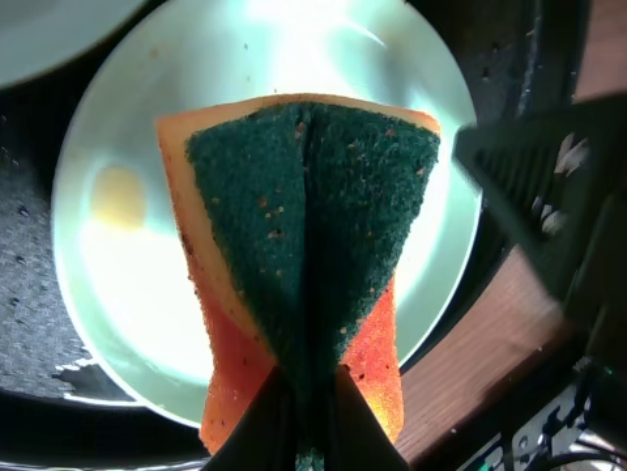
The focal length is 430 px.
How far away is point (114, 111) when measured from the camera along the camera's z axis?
13.9 cm

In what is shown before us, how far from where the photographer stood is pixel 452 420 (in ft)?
0.962

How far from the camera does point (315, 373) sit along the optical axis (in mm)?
85

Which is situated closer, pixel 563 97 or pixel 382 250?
pixel 382 250

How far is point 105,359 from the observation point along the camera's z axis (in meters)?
0.152

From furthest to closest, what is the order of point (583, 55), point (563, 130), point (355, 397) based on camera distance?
point (583, 55)
point (563, 130)
point (355, 397)

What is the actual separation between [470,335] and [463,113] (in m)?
0.149

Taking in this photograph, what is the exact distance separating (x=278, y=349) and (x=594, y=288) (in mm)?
90

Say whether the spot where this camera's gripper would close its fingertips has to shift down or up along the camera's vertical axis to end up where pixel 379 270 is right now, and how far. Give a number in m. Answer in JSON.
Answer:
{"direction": "up", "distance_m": 0.027}

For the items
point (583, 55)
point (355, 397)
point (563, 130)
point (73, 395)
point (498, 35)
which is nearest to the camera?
point (355, 397)

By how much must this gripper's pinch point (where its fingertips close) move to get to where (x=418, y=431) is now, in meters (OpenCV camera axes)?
(0.071, 0.094, 0.181)

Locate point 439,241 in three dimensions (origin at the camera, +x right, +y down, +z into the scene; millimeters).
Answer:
(67, 3, 226)

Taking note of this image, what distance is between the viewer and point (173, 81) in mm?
145

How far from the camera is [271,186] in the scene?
80 mm

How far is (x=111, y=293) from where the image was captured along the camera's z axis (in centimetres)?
15.4

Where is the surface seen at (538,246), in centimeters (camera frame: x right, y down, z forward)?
(7.3, 0.4, 13.7)

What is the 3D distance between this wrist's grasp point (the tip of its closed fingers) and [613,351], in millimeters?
81

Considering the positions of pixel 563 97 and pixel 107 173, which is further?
pixel 563 97

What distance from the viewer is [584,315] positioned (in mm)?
118

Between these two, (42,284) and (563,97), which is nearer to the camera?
(42,284)

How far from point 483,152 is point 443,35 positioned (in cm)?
6.9

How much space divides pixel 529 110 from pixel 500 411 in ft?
0.694

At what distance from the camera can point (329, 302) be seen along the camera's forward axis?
0.279 ft

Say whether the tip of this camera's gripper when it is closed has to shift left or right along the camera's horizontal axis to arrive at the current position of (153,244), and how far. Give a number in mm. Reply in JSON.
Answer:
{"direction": "left", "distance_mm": 57}

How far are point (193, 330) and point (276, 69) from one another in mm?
109

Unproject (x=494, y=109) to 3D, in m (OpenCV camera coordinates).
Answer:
(0.096, -0.067, 0.226)
